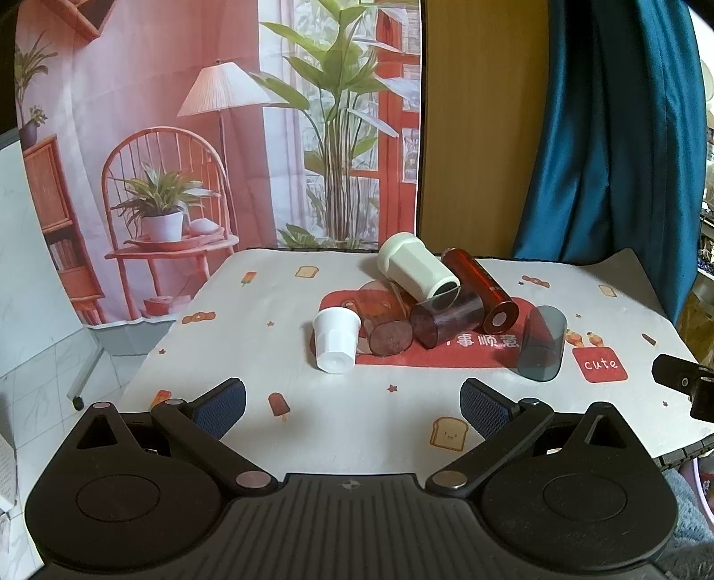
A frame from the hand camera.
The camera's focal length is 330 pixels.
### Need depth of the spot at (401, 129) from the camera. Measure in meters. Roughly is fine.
Approx. 0.68 m.

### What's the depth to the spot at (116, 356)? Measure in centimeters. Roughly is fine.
Approx. 112 cm.

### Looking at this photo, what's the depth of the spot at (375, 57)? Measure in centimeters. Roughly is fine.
Approx. 58 cm.

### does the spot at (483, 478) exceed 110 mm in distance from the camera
No.

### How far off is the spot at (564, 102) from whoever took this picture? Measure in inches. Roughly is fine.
Approx. 18 in.

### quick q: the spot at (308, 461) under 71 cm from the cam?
Yes.

